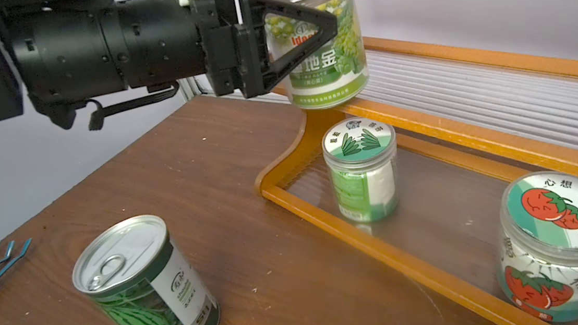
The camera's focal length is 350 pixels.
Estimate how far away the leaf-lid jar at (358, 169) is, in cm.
38.7
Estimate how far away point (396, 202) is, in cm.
42.3
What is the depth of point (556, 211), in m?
0.273
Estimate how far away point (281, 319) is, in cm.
36.4
